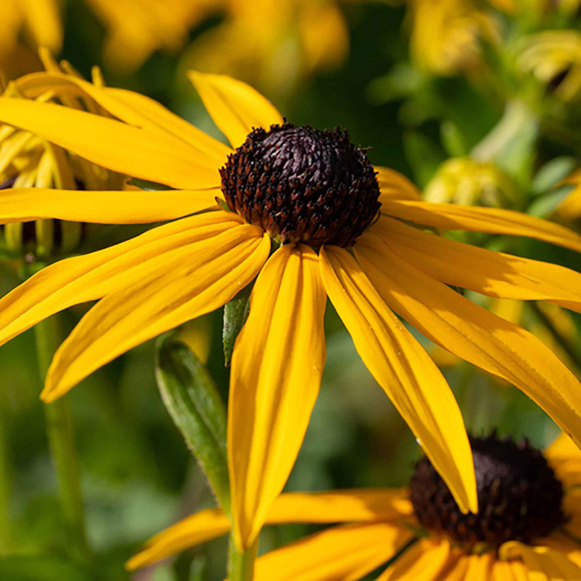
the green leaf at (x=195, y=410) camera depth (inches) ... 6.1
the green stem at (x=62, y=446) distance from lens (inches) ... 6.8
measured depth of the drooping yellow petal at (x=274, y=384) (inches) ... 5.3
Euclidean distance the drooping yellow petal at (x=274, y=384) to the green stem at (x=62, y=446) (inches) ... 1.8
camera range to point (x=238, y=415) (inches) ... 5.2
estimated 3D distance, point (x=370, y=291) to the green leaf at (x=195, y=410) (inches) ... 0.9
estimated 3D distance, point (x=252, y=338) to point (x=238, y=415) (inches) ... 0.4
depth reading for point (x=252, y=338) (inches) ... 5.5
